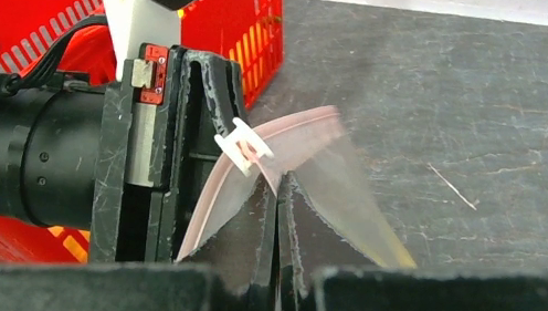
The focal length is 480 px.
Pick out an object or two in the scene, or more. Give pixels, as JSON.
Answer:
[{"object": "slider", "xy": [242, 145]}]

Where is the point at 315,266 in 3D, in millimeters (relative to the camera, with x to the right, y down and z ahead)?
(7, 18, 79)

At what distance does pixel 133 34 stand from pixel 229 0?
32.1 cm

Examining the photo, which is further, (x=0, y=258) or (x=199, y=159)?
(x=0, y=258)

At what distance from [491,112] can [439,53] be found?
124mm

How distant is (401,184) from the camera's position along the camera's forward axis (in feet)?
1.574

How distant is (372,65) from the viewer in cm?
61.5

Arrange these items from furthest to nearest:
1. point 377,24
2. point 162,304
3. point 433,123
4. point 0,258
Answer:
point 377,24 → point 433,123 → point 0,258 → point 162,304

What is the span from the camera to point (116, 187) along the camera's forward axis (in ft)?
0.533

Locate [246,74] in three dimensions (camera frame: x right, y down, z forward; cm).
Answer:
(-3.1, -9.3, 54.8)

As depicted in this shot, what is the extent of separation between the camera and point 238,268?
0.255 feet

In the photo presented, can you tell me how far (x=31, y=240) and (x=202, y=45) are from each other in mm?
226

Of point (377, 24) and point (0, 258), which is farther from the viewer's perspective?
point (377, 24)

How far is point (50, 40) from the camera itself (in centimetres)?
61.4

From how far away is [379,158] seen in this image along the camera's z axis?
19.96 inches

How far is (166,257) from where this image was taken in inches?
6.85

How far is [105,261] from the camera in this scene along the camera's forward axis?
0.165m

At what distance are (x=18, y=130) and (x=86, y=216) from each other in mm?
40
